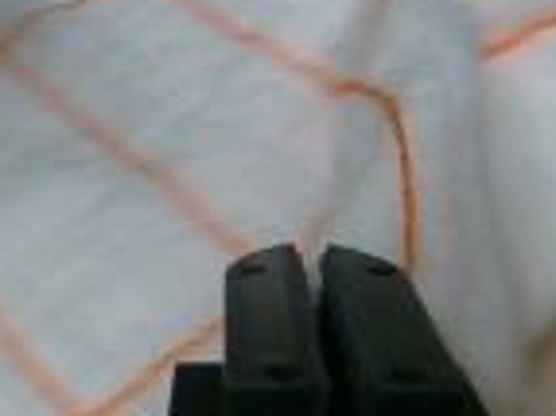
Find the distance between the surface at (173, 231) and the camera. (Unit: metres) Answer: 0.170 m
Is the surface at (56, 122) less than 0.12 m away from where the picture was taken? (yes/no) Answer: no
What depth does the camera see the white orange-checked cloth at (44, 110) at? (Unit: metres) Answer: 0.196 m
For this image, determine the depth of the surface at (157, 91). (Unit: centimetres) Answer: 19.6 cm
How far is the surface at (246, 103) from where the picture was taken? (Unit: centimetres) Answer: 19.1 cm
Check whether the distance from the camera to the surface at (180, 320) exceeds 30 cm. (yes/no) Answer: no
